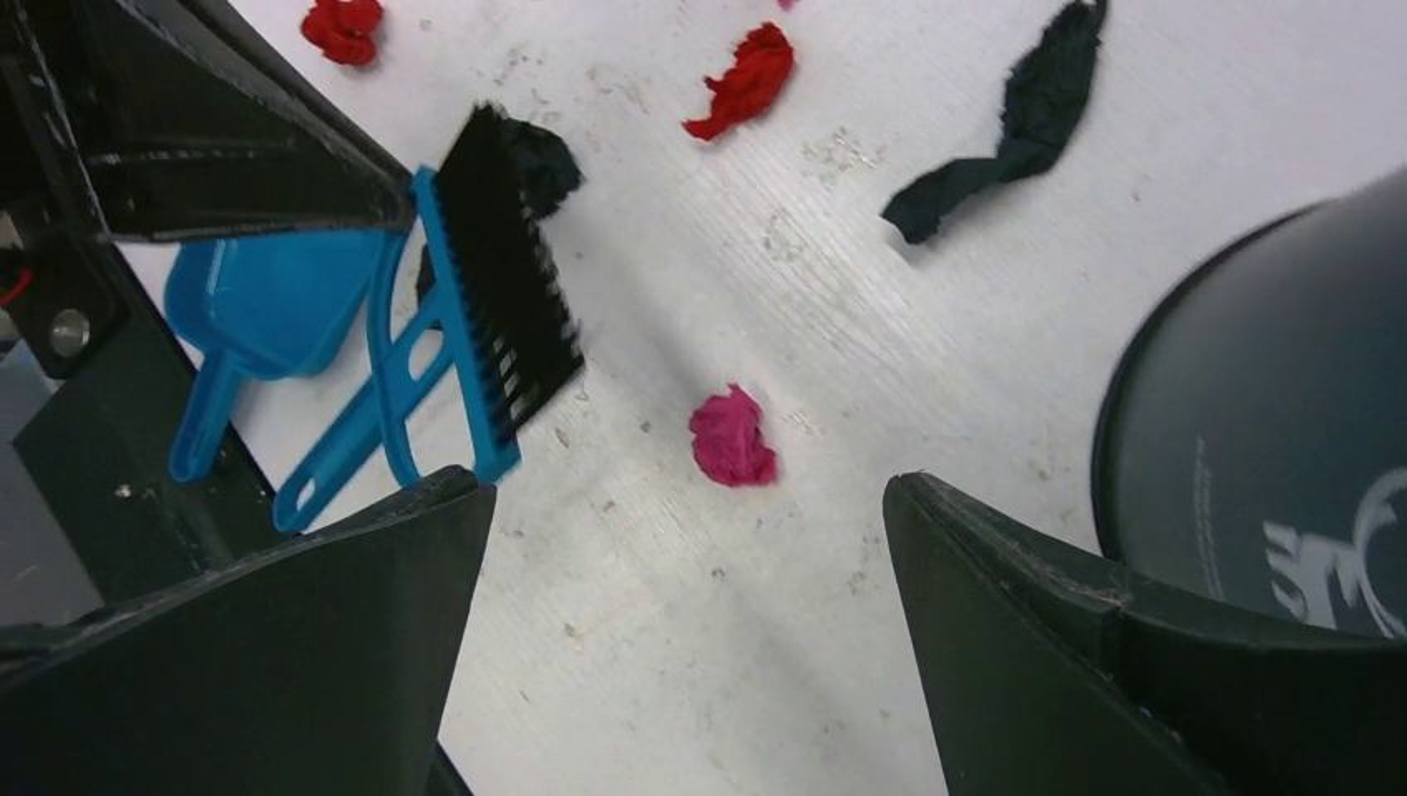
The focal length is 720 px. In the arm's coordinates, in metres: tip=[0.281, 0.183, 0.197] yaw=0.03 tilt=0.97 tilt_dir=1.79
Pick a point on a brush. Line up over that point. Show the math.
Brush: at (510, 349)
Where the gripper would land: (799, 464)
Gap right in the picture: about -0.047 m
Gap up in the picture: about 0.031 m
Picture right, in the arm's axes = (cos(yaw), sin(yaw)) = (cos(0.03), sin(0.03)) = (1.000, 0.030)
Picture up, in the arm's axes = (-sin(yaw), cos(yaw)) = (-0.030, 1.000)
Move = gap right * picture right + gap up * picture up = -0.047 * (1.000, 0.030) + 0.031 * (-0.030, 1.000) = (-0.048, 0.030) m
New position = tip + move = (0.281, 0.183) + (-0.048, 0.030) = (0.233, 0.213) m
Length of the move = sqrt((-0.048)^2 + 0.030^2) = 0.057 m
Lined up before the move (within 0.02 m)? 0.057 >= 0.02, so no
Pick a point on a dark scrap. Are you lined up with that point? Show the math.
Dark scrap: at (1052, 75)
Where the gripper would land: (799, 464)
Gap right in the picture: about 0.111 m
Gap up in the picture: about 0.168 m
Picture right, in the arm's axes = (cos(yaw), sin(yaw)) = (cos(0.03), sin(0.03)) = (1.000, 0.030)
Picture up, in the arm's axes = (-sin(yaw), cos(yaw)) = (-0.030, 1.000)
Move = gap right * picture right + gap up * picture up = 0.111 * (1.000, 0.030) + 0.168 * (-0.030, 1.000) = (0.106, 0.171) m
New position = tip + move = (0.281, 0.183) + (0.106, 0.171) = (0.387, 0.354) m
Length of the move = sqrt(0.106^2 + 0.171^2) = 0.201 m
Lined up (within 0.02 m)? 0.201 >= 0.02, so no
